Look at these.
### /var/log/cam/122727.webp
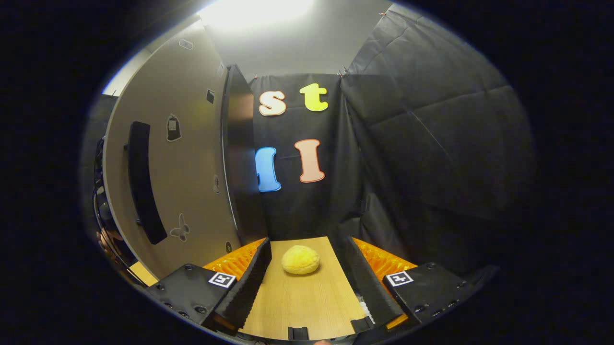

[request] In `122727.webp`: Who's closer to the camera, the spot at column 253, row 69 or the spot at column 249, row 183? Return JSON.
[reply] {"estimate": "spot at column 249, row 183"}
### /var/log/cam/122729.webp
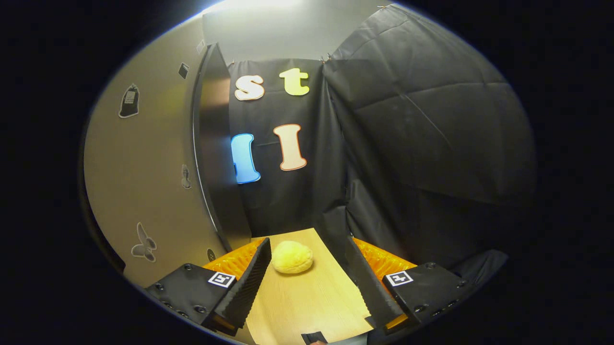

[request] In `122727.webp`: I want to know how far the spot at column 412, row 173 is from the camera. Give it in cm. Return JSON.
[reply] {"estimate_cm": 49.1}
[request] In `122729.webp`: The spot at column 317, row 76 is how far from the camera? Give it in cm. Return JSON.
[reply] {"estimate_cm": 88.6}
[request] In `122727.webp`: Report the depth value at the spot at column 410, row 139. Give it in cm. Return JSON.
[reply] {"estimate_cm": 46.2}
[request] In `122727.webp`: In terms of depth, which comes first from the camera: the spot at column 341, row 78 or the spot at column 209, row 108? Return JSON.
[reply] {"estimate": "spot at column 209, row 108"}
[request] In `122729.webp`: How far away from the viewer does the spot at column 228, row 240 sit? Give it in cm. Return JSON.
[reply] {"estimate_cm": 31.9}
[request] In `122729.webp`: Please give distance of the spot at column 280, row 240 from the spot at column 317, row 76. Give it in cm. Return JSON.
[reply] {"estimate_cm": 124.4}
